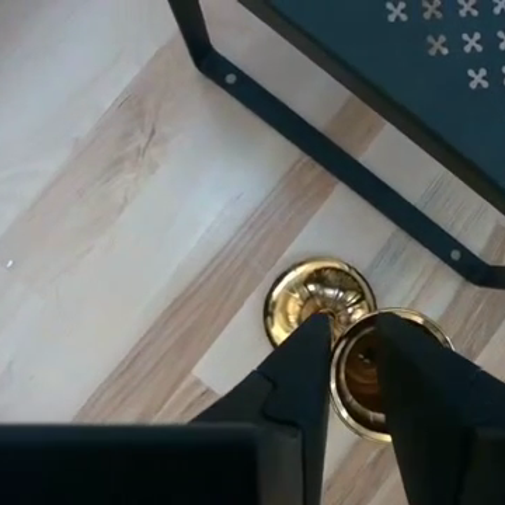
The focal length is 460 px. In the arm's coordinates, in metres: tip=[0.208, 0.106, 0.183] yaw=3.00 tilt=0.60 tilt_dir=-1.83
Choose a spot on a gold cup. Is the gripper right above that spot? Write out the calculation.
Gold cup: pixel (371, 371)
Going straight down, the gripper lands at: (356, 336)
Gap right in the image: about 0.003 m
Gap up in the image: about -0.008 m
Image right, in the arm's axes = (cos(yaw), sin(yaw)) = (cos(3.00), sin(3.00)) = (-0.990, 0.141)
Image up, in the arm's axes = (-sin(yaw), cos(yaw)) = (-0.141, -0.990)
Move = gap right * image right + gap up * image up = 0.003 * (-0.990, 0.141) + (-0.008) * (-0.141, -0.990) = (-0.002, 0.008) m
New position = tip + move = (0.208, 0.106) + (-0.002, 0.008) = (0.206, 0.114) m
Distance to move = sqrt((-0.002)^2 + 0.008^2) = 0.008 m
Lined up (within 0.02 m)? 0.008 < 0.02, so yes
